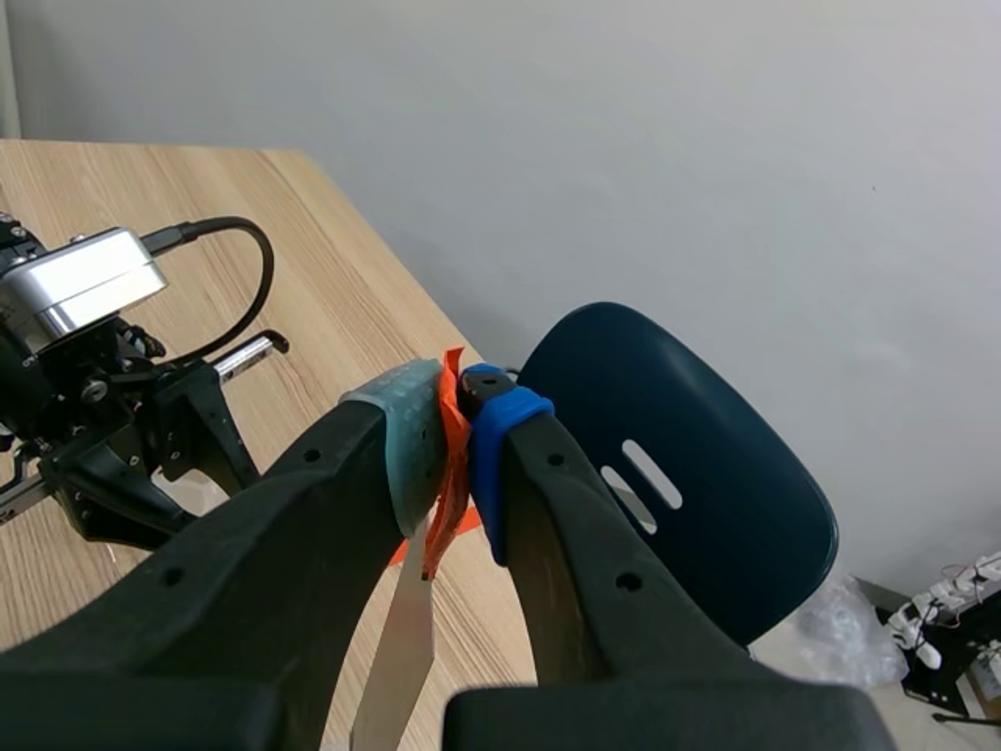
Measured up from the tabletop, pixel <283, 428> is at 0 mm.
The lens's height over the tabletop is 448 mm.
